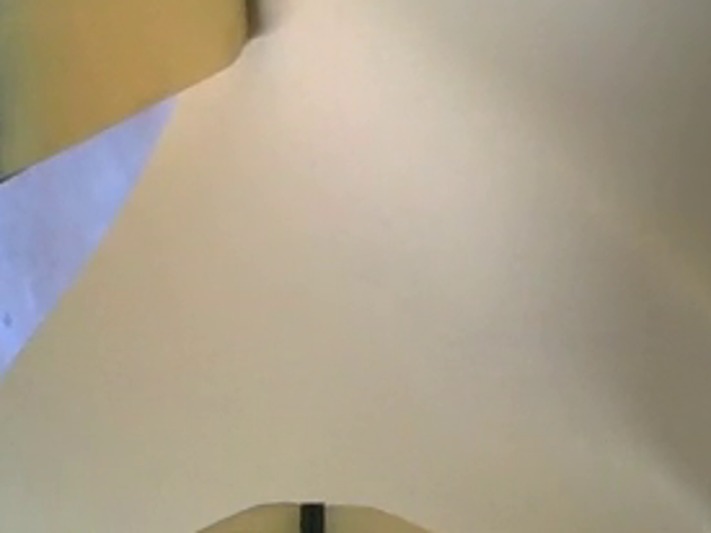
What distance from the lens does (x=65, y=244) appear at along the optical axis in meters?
0.195

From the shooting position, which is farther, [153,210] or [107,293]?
[107,293]

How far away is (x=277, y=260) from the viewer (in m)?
0.142

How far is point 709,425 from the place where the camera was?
98 mm

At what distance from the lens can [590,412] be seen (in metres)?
0.108

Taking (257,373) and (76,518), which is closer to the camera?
(257,373)

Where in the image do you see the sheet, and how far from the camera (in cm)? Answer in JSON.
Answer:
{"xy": [518, 63], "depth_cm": 10.2}

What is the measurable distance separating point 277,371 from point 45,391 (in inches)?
3.57

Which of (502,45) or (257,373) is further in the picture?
(257,373)

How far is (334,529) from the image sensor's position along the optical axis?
0.283 ft

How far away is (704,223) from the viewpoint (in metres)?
0.092

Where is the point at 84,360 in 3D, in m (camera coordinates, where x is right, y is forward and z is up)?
(-0.054, 0.200, -0.018)

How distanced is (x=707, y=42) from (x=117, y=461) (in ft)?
0.486

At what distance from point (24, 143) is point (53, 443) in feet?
0.433

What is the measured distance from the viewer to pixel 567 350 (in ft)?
0.354

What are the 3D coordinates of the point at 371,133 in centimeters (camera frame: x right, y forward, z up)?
(0.2, 12.1, 1.6)

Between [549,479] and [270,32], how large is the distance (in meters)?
0.065

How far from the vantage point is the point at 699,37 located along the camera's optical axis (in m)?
0.087
